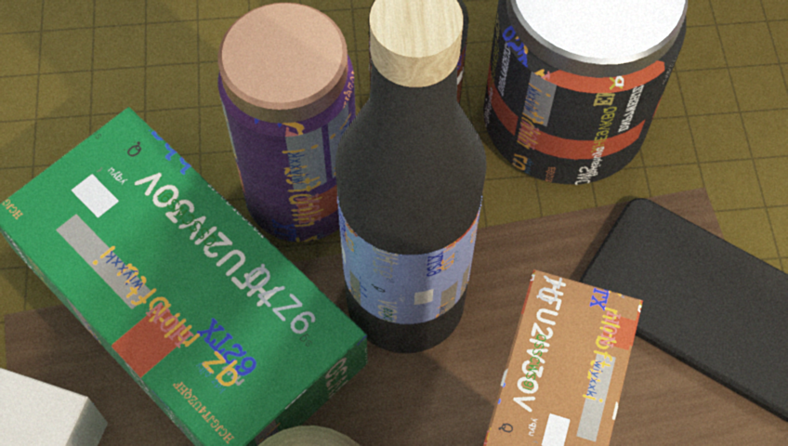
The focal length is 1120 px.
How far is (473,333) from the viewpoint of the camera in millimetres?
558

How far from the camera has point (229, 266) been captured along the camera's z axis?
1.736ft

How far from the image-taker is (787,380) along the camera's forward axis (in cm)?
54.0

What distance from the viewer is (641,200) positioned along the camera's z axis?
1.913ft

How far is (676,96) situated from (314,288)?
240mm

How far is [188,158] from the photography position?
60.3cm

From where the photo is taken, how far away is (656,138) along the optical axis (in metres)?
0.610

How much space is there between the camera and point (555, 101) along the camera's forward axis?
1.724 feet

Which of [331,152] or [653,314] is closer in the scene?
[331,152]

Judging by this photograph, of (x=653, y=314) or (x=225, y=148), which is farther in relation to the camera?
(x=225, y=148)

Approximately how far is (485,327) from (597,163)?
102 mm

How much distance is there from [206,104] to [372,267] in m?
0.194

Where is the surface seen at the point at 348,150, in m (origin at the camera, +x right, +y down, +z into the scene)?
(-0.017, -0.028, 0.427)

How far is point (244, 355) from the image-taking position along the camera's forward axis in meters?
0.509

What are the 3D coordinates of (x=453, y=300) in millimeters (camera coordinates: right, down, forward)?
(28, 36, 516)

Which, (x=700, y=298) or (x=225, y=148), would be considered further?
(x=225, y=148)

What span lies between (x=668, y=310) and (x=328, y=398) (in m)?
0.173
